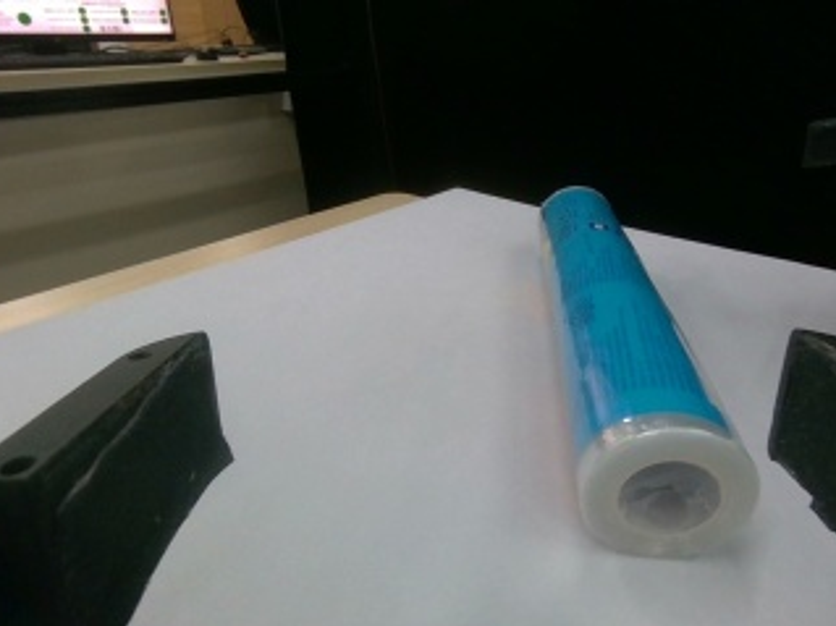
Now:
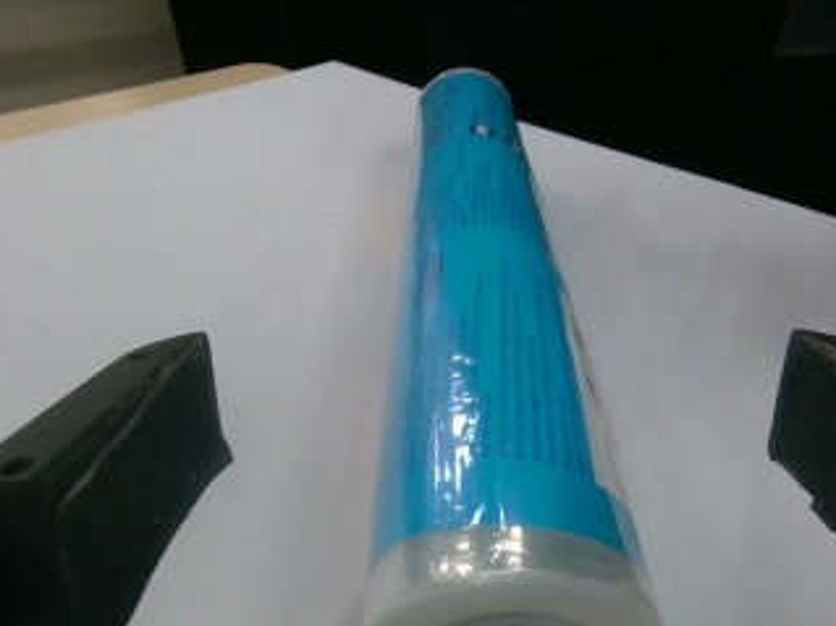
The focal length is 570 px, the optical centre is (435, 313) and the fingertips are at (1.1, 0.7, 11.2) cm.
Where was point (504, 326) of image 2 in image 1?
[641, 332]
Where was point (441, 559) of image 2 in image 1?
[618, 437]
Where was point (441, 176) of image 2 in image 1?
[576, 257]
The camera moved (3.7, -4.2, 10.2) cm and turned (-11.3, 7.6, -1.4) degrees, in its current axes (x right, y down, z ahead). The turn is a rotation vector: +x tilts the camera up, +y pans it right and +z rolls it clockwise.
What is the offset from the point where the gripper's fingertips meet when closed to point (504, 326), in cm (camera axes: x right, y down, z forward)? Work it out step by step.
Match in image 1: (641, 332)
Lens distortion: small
Corrected for the turn = (641, 332) rotated by (11.3, -7.6, 1.4) degrees = (562, 224)
Shift in y = 224 - 326 = -102 px
Pixels from centre = 224 - 313 = -89 px
Depth = (focal length * move down - pixels from centre * move ahead) / shift = (570 * (-4.2) - (-89) * 10.2) / (-102) = (-2394 - (-907.8)) / (-102) = -1486.2 / (-102) = 14.6 cm
Right of the camera = (x - centre x) * depth / focal length = (504 - 435) * 14.6 / 570 = 1.8 cm
Down from the camera = (y - centre y) * depth / focal length = (326 - 313) * 14.6 / 570 = 0.3 cm
From the fingertips = (right, down, depth) - fingertips = (1.8, 0.3, 14.6) - (1.1, 0.7, 11.2) = (0.7, -0.4, 3.4) cm
Between the fingers? no
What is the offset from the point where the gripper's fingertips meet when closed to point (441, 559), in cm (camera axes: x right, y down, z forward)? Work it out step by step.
Match in image 1: (618, 437)
Lens distortion: small
Corrected for the turn = (618, 437) rotated by (11.3, -7.6, 1.4) degrees = (533, 324)
Shift in y = 324 - 559 = -235 px
Pixels from centre = 324 - 313 = 11 px
Depth = (focal length * move down - pixels from centre * move ahead) / shift = (570 * (-4.2) - 11 * 10.2) / (-235) = (-2394 - 112.2) / (-235) = -2506.2 / (-235) = 10.7 cm
Right of the camera = (x - centre x) * depth / focal length = (441 - 435) * 10.7 / 570 = 0.1 cm
Down from the camera = (y - centre y) * depth / focal length = (559 - 313) * 10.7 / 570 = 4.6 cm
From the fingertips = (right, down, depth) - fingertips = (0.1, 4.6, 10.7) - (1.1, 0.7, 11.2) = (-1.0, 3.9, -0.5) cm
Between the fingers? no
